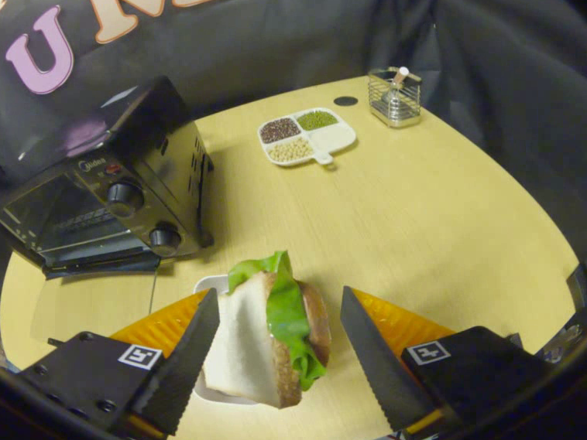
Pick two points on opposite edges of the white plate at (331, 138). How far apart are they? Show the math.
Real span ≈ 15.2 cm
Edge pixels: (262, 150), (352, 128)
Apparent span = sqrt((352 - 262)^2 + (150 - 128)^2) = 93 px
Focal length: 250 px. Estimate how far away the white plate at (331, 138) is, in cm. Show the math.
Distance from the camera = focal length * real span / apparent span = 250 * 15.2 / 93 = 40.9 cm
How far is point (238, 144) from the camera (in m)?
0.43
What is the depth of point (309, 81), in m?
0.59
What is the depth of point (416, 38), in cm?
52.0
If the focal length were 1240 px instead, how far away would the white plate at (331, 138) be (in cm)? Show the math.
Distance from the camera = focal length * real span / apparent span = 1240 * 15.2 / 93 = 202.7 cm
